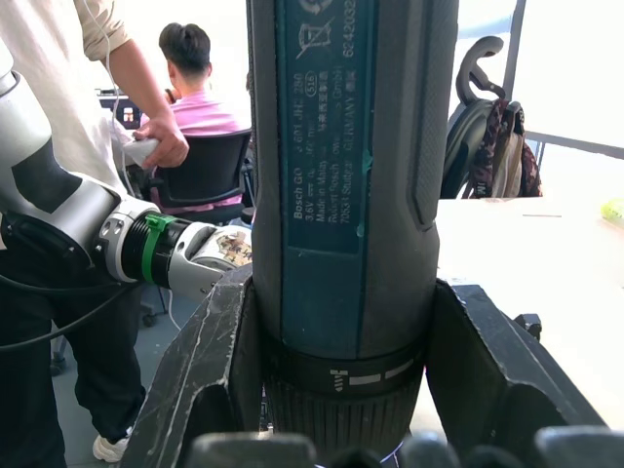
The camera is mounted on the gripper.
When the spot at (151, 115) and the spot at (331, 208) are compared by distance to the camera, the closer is the spot at (331, 208).
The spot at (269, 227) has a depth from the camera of 6.8 centimeters.
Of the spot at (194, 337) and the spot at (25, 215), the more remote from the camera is the spot at (25, 215).
